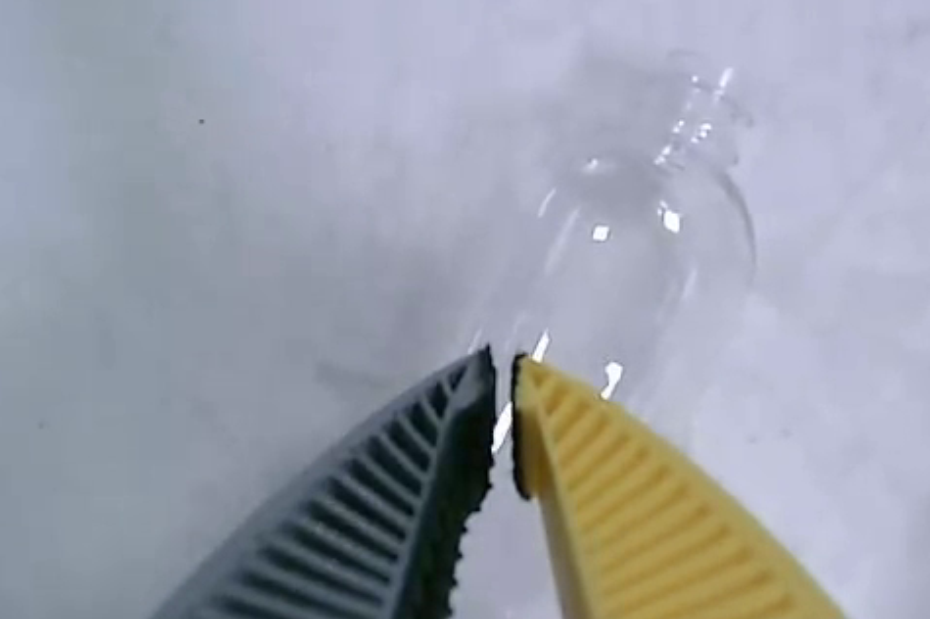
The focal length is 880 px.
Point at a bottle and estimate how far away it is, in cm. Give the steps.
Pixel: (625, 283)
Opposite edges: (548, 186), (750, 276)
Size in pixels = sqrt((750 - 548)^2 + (276 - 186)^2) = 221 px
Actual size ≈ 4.3 cm
Depth = focal length * actual size / size in pixels = 880 * 4.3 / 221 = 17.1 cm
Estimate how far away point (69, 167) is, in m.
0.19
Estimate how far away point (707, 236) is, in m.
0.17
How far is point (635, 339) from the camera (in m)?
0.17
